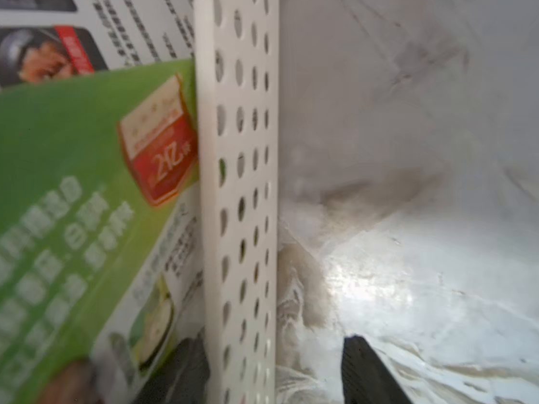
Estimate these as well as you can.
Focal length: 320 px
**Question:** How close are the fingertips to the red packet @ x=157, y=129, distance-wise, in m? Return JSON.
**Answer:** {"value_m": 0.068}

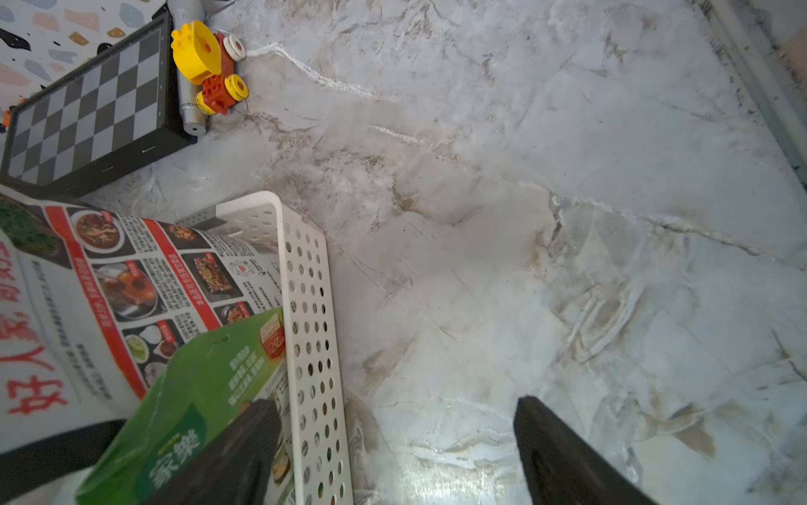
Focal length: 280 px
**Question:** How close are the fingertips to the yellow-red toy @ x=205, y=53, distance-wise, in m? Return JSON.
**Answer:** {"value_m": 0.434}

